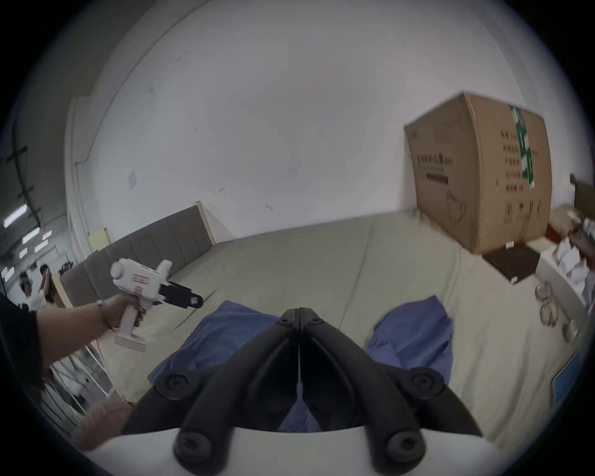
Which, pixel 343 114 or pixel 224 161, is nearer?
pixel 343 114

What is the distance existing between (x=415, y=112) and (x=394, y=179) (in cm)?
44.8

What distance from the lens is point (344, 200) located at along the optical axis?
1013 millimetres

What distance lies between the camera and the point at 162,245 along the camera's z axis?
89.6 centimetres

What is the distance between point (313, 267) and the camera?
0.601m

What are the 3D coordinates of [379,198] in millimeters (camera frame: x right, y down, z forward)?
(484, -238, 953)

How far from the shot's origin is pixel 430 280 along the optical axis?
1.186 feet

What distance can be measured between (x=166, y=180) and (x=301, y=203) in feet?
4.287

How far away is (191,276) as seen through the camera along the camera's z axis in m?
0.827

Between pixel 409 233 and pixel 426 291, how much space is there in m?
0.359

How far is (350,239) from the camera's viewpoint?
2.421ft

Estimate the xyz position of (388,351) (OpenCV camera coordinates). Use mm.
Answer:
(158, 198, 239)

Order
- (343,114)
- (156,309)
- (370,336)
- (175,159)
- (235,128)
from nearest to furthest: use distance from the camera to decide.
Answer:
(370,336) < (156,309) < (343,114) < (235,128) < (175,159)

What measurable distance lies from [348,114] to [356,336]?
104.2 cm

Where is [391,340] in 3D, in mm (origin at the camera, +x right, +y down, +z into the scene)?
(175, 189, 259)

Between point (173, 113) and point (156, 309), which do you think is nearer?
point (156, 309)

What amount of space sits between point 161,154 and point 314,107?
4.658 ft

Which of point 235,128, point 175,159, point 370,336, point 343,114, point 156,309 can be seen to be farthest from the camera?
point 175,159

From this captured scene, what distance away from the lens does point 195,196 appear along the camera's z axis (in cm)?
126.9

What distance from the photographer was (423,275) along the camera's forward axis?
1.281 ft

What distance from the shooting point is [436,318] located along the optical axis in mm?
258

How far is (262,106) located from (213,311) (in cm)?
114.2

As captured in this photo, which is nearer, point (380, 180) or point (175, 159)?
point (380, 180)
